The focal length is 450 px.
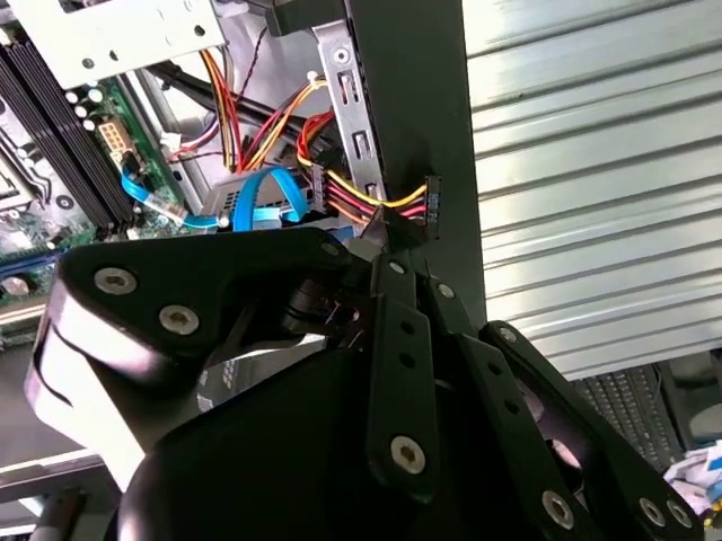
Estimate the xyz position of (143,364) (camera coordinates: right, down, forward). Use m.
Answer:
(-0.033, 0.015, 0.068)

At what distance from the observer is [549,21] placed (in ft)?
1.011

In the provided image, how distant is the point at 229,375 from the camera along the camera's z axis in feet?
1.009

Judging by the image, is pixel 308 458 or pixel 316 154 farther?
pixel 316 154

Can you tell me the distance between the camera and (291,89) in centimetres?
31.2

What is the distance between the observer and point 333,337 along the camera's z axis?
110 millimetres

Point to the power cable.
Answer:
(397,201)

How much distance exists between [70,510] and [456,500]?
67.1 centimetres

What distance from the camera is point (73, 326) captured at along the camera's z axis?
2.69 inches

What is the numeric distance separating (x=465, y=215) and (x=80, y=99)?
0.261 metres

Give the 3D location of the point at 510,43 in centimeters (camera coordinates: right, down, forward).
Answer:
(10.7, -16.0, 31.5)

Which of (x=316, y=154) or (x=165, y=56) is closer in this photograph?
(x=165, y=56)

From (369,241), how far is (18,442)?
307 mm

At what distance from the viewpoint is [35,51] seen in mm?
269

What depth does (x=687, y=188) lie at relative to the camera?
406 millimetres

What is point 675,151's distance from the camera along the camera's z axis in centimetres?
38.1

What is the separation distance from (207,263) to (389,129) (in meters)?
0.101

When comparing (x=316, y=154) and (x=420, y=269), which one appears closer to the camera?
(x=420, y=269)
